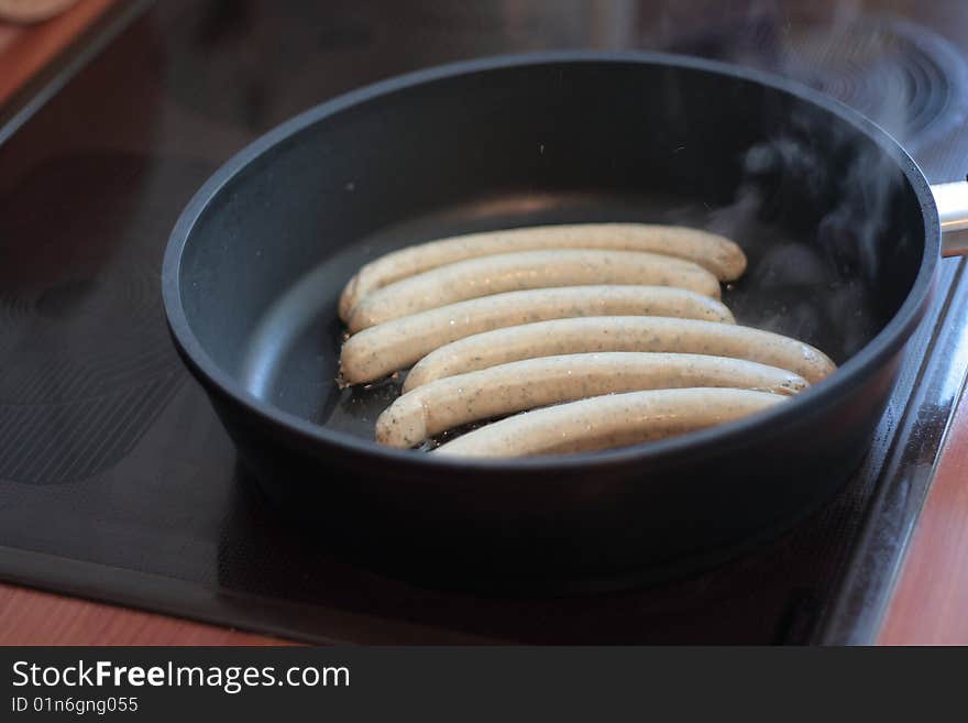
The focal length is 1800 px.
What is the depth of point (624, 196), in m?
0.787
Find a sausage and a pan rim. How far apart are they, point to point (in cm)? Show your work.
Sausage: pixel (564, 387), depth ≈ 66.0 cm
Pan rim: pixel (585, 458), depth ≈ 55.6 cm
Offset across the image ≈ 2.0 cm
Depth offset = 66.0 - 55.6 = 10.4 cm
Straight-line distance = sqrt(offset across the image^2 + depth offset^2) = sqrt(2.0^2 + 10.4^2) = 10.6 cm
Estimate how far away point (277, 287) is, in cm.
75.0
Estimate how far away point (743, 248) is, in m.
0.754
